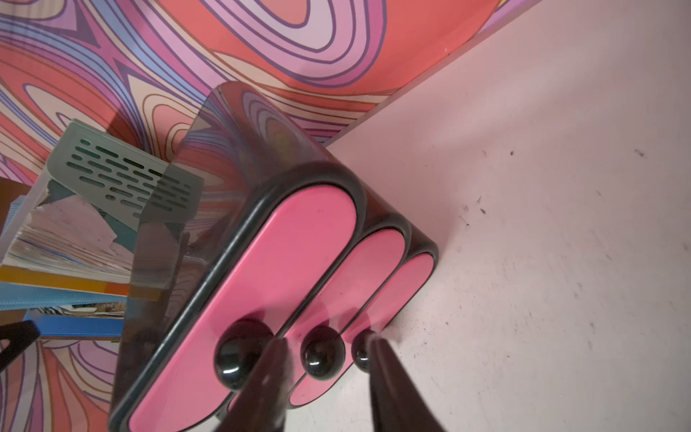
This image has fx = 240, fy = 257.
Is the fingertip distance to the top knob at [239, 354] shorter than 2 cm? Format: JSON

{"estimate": false}

What is the projected distance from the fingertips to the bottom knob at [360, 352] along the approach direction? [cm] Format: JSON

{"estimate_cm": 6.9}

Please report the left/right offset of the bottom knob at [360, 352] from the gripper. [cm] Format: JSON Use signs: + is left.

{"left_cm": -2.1}

